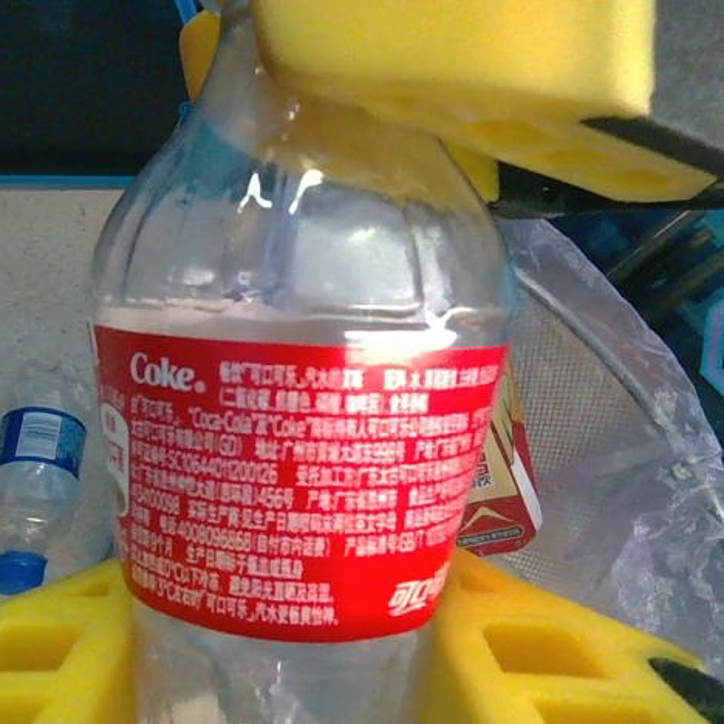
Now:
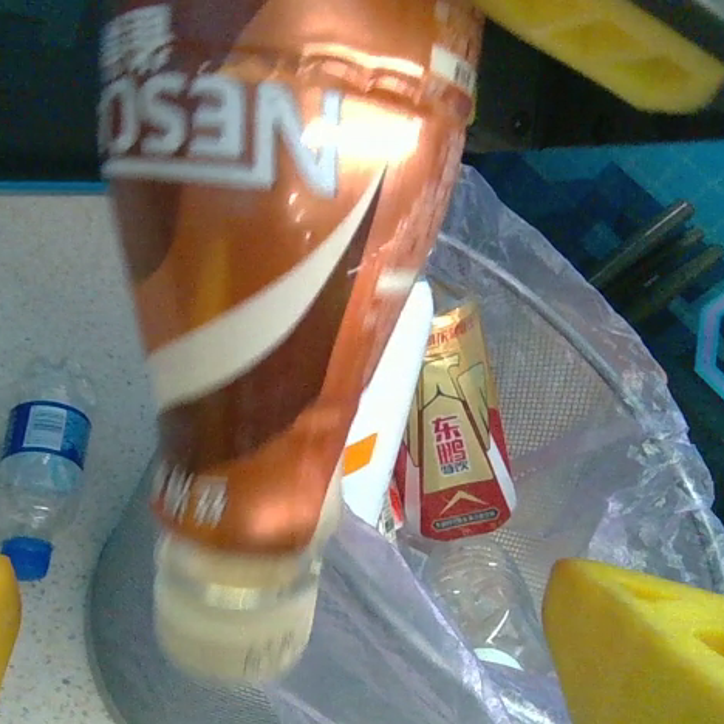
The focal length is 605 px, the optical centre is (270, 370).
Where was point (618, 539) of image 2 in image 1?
[643, 564]
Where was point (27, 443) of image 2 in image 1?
[19, 452]
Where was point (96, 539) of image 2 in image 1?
[92, 550]
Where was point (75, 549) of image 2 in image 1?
[69, 561]
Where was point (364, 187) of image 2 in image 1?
moved
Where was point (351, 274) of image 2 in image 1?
moved
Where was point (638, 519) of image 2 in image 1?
[665, 544]
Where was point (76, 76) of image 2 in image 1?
[70, 65]
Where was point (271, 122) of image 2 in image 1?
moved
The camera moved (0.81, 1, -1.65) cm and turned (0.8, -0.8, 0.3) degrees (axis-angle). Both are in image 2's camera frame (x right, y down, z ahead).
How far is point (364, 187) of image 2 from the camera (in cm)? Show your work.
In image 1: it moved, so can't triangulate
Estimated depth ≈ 8.0 cm
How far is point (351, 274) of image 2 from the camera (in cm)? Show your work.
In image 1: it moved, so can't triangulate
Estimated depth ≈ 8.4 cm
